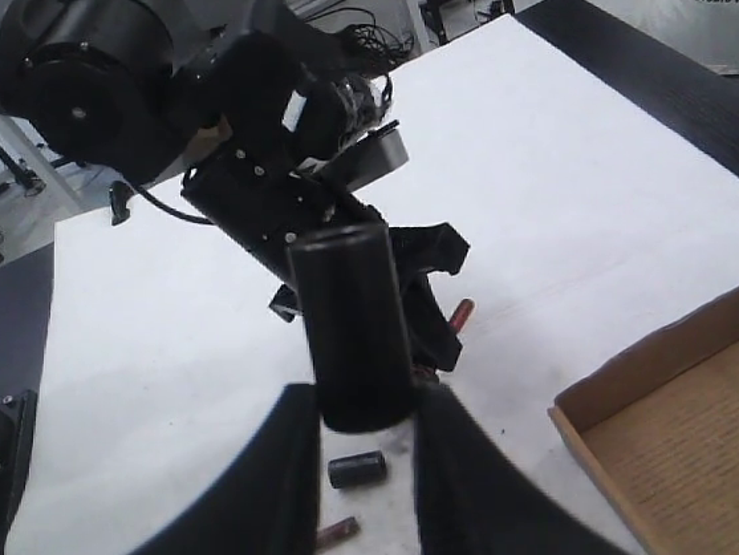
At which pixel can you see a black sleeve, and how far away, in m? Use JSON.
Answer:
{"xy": [348, 320], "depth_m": 0.111}

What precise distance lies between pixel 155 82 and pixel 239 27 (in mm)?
48

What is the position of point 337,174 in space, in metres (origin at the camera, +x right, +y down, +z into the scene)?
(-0.018, -0.057, 0.356)

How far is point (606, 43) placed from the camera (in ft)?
2.144

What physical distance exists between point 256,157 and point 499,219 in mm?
270

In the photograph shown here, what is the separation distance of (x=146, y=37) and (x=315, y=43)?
0.079m

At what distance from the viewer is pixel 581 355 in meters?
0.426

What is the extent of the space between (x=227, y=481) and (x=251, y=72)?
0.802ft

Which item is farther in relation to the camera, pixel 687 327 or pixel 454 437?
pixel 687 327

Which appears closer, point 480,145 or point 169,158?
point 169,158

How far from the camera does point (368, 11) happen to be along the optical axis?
2.651 meters

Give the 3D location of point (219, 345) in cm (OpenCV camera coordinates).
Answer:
(-12.6, 5.7, 55.0)

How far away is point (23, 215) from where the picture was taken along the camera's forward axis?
2.418 meters

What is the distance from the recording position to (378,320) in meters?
0.111

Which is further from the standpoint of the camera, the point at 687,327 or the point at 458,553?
the point at 687,327

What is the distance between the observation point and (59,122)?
0.973 ft

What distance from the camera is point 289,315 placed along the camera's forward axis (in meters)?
0.431

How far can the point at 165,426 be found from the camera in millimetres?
509
